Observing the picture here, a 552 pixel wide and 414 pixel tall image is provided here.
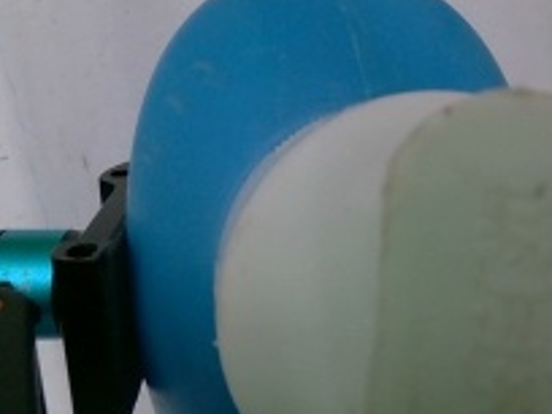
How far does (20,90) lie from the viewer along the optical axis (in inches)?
10.71

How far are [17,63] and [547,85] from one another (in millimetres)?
244

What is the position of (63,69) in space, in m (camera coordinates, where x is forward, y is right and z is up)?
(0.270, -0.099, 0.064)

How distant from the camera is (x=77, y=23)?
0.27m

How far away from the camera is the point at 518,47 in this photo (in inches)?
10.30

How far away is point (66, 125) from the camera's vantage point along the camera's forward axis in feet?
0.89

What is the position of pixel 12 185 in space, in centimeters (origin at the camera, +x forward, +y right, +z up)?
(27.5, -12.4, 1.0)

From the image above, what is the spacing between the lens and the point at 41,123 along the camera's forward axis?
273 millimetres

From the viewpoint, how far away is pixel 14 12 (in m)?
0.27

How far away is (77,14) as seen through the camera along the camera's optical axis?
26.8 centimetres

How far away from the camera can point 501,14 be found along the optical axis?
0.26 m

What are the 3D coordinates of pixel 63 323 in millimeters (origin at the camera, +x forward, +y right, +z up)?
(81, -29, -16)

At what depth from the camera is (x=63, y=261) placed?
7.9 cm
